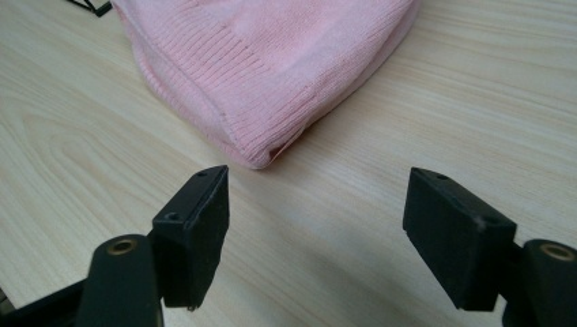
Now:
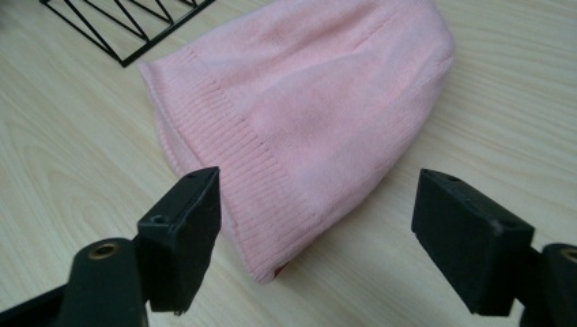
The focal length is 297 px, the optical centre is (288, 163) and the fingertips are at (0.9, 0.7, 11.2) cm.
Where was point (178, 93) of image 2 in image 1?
[155, 14]
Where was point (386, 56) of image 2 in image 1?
out of view
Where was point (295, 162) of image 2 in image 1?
[284, 62]
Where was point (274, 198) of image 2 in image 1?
[263, 89]
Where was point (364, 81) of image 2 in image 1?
out of view
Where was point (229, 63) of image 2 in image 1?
out of view
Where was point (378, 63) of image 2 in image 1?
out of view
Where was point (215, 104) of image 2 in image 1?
[195, 17]
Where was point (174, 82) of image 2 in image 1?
[150, 6]
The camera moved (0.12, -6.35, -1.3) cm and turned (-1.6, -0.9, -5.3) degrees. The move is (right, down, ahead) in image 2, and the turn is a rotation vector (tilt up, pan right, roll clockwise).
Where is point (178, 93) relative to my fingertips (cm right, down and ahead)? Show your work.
In image 1: (155, 14)
Lens distortion: small
Without the rotation = (155, 14) rotated by (1.6, 0.9, 5.3) degrees = (173, -7)
Disparity in y = -7 - 93 = -100 px
Pixels from centre = -7 - 163 = -170 px
Depth = (focal length * move down - pixels from centre * move ahead) / disparity = (297 * (-6.35) - (-170) * (-1.3)) / (-100) = (-1885.95 - 221) / (-100) = -2106.95 / (-100) = 21.1 cm
Right of the camera = (x - centre x) * depth / focal length = (178 - 288) * 21.1 / 297 = -7.8 cm
Down from the camera = (y - centre y) * depth / focal length = (93 - 163) * 21.1 / 297 = -5.0 cm
Offset = (right, down, depth) - fingertips = (-7.8, -5.0, 21.1) - (0.9, 0.7, 11.2) = (-8.7, -5.7, 9.9) cm
Is that point where the fingertips would close? no
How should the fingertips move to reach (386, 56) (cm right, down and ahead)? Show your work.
In image 1: out of view, so can't triangulate
Depth by eye: about 19.4 cm
Right of the camera = (x - centre x) * depth / focal length = (386 - 288) * 19.4 / 297 = 6.4 cm
Down from the camera = (y - centre y) * depth / focal length = (56 - 163) * 19.4 / 297 = -7.0 cm
Offset = (right, down, depth) - fingertips = (6.4, -7.0, 19.4) - (0.9, 0.7, 11.2) = (5.5, -7.7, 8.2) cm
Is that point where the fingertips would close? no
